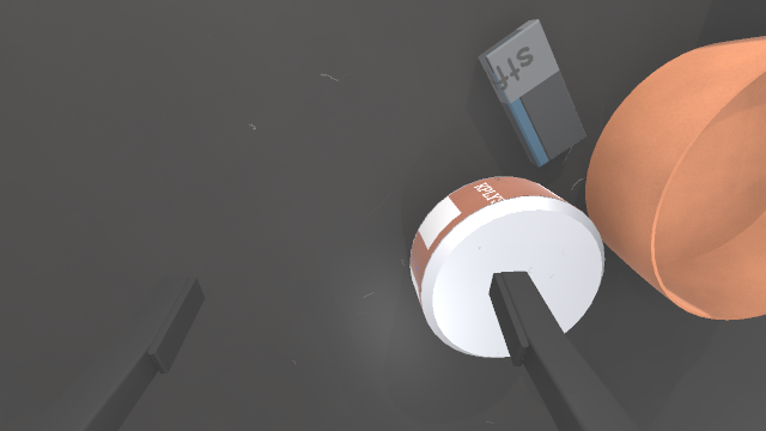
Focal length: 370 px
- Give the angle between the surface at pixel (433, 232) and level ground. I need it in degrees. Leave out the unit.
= 90
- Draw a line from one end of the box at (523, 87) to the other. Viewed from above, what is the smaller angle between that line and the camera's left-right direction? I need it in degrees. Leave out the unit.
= 56
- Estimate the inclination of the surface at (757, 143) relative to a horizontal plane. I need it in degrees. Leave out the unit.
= 0
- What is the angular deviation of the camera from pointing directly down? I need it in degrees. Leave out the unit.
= 25
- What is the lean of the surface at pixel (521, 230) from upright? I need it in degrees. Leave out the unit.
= 90
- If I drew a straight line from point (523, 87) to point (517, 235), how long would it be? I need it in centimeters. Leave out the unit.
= 6.1
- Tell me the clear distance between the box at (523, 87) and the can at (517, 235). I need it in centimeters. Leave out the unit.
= 0.8
